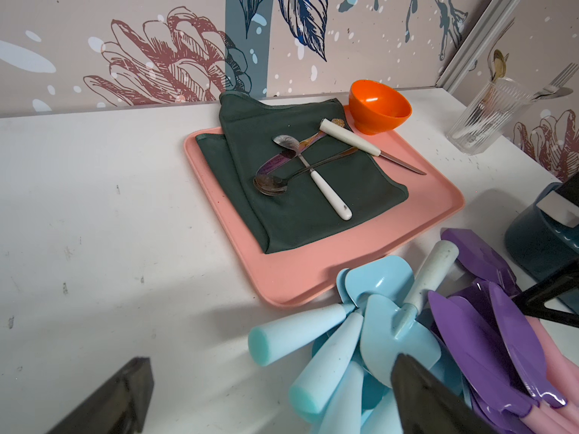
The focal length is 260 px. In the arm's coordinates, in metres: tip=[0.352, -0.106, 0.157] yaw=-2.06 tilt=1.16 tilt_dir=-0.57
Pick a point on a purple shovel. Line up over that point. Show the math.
Purple shovel: at (470, 343)
Going straight down, the gripper lands at: (238, 407)
Offset right in the picture ≈ 0.223 m
Offset up in the picture ≈ 0.052 m
Picture right, in the arm's axes = (cos(yaw), sin(yaw)) = (cos(-2.06), sin(-2.06)) = (-0.470, -0.883)
Picture up, in the arm's axes = (-sin(yaw), cos(yaw)) = (0.883, -0.470)
Move = offset right * picture right + offset up * picture up = 0.223 * (-0.470, -0.883) + 0.052 * (0.883, -0.470) = (-0.059, -0.221) m
Goal = tip + move = (0.352, -0.106) + (-0.059, -0.221) = (0.293, -0.327) m
Length of the move = sqrt((-0.059)^2 + (-0.221)^2) = 0.229 m
Lined up before the move (within 0.02 m)? 0.229 >= 0.02, so no
